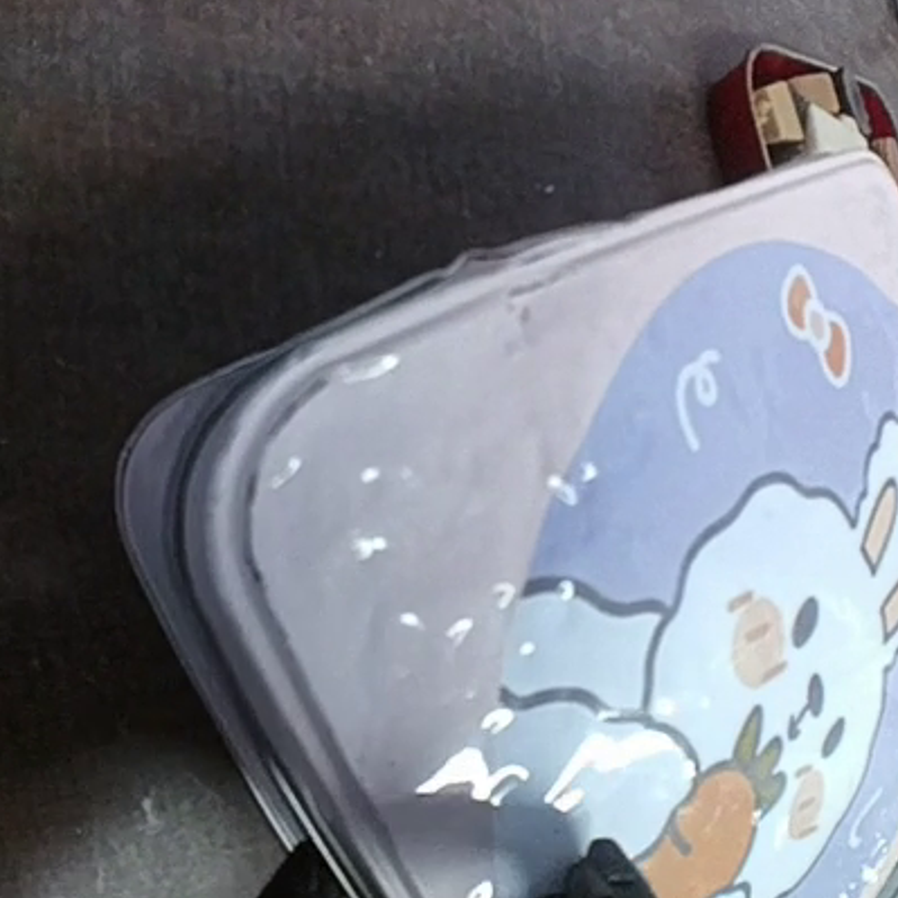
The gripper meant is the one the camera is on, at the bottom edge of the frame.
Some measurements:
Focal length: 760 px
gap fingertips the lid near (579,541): 48 millimeters
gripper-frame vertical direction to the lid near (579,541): up
